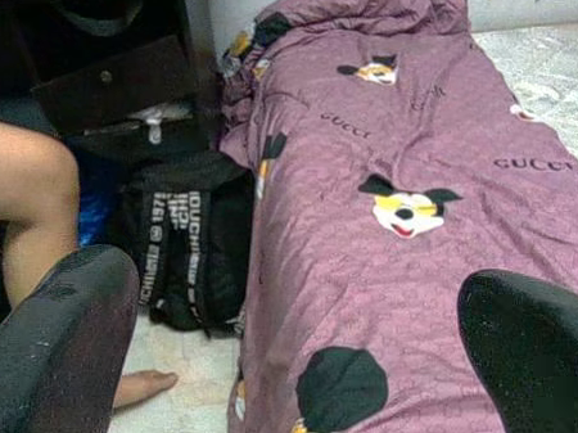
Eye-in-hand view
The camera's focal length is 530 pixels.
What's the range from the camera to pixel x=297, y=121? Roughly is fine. 945 mm, roughly.
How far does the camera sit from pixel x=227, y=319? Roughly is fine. 1101 mm from the camera.
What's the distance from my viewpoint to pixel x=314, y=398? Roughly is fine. Close to 506 mm.
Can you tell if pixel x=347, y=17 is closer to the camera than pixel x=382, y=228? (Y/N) N
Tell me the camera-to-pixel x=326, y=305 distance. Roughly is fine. 589 mm from the camera.
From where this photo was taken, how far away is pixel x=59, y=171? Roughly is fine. Close to 776 mm.
